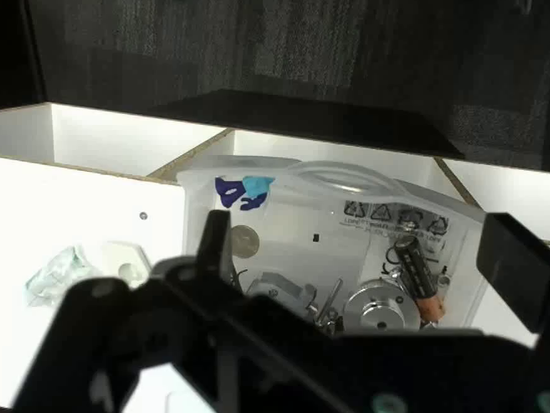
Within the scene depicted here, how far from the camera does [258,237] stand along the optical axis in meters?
0.272

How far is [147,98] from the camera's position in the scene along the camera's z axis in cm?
119.6

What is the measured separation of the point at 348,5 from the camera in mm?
1042

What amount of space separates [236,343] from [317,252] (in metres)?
0.182

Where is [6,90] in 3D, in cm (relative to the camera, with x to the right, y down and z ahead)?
(-66.1, -28.7, 113.2)

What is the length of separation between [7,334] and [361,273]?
0.409m

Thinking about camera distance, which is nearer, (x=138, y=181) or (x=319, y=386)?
(x=319, y=386)

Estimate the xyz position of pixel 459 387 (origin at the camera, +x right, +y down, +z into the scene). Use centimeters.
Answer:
(3.3, 3.2, 8.2)

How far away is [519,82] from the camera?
103.7cm

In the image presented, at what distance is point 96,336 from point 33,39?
1330 millimetres

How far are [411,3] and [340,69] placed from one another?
206 millimetres

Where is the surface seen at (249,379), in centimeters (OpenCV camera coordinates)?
(-0.6, 3.8, 10.1)

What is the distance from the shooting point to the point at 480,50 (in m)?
1.028

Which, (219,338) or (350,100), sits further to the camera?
(350,100)

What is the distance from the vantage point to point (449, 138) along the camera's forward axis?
3.615ft

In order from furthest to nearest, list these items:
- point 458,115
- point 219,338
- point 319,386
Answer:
point 458,115
point 219,338
point 319,386

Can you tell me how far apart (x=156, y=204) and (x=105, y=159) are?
1.192ft

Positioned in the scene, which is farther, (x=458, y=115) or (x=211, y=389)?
(x=458, y=115)

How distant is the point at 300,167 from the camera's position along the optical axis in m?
0.229

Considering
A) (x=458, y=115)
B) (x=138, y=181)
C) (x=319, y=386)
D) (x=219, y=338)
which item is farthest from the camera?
(x=458, y=115)

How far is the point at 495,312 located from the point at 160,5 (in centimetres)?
103.2

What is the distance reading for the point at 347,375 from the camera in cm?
7.3

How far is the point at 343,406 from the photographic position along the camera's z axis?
69 millimetres
